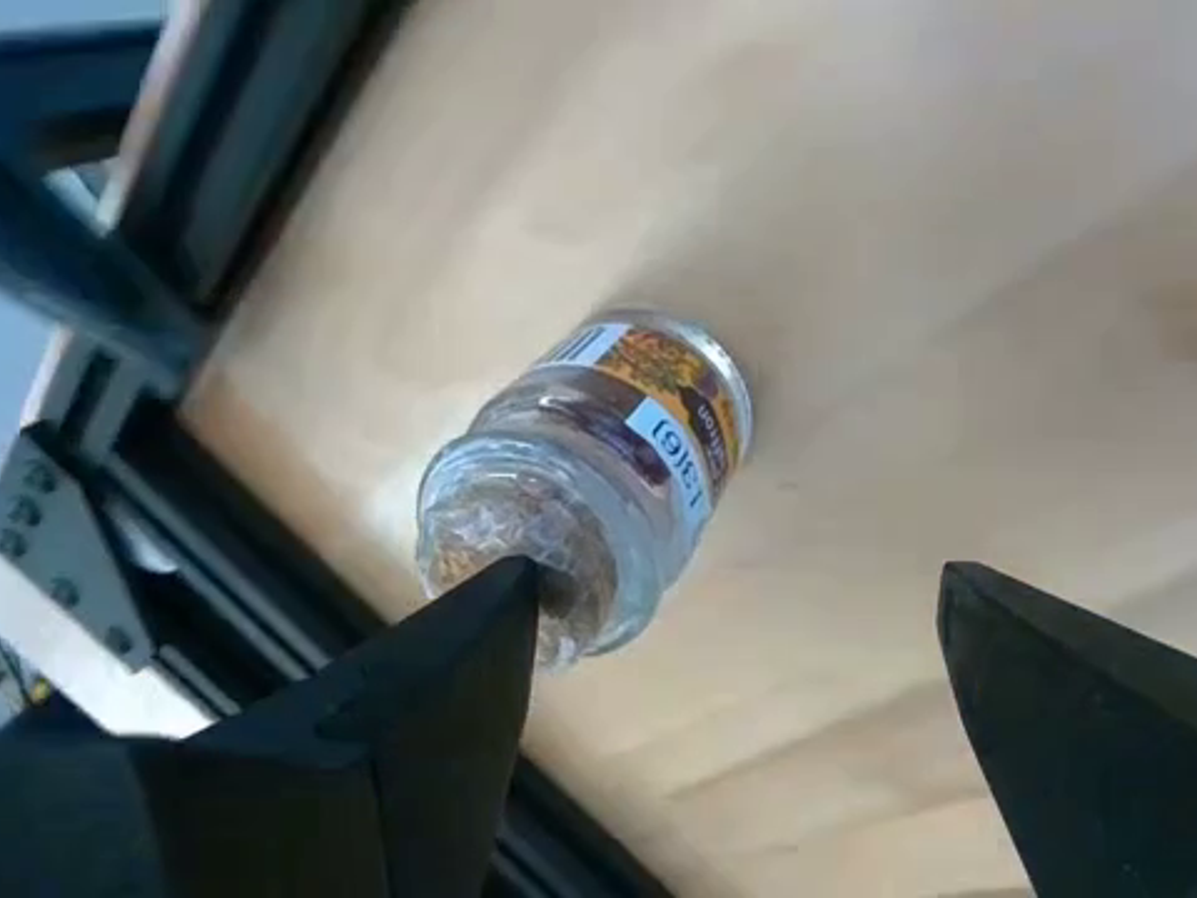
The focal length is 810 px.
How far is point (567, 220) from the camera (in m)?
0.14
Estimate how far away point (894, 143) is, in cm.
11.8
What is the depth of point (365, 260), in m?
0.16
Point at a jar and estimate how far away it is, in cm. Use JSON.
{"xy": [579, 477], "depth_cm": 10.4}
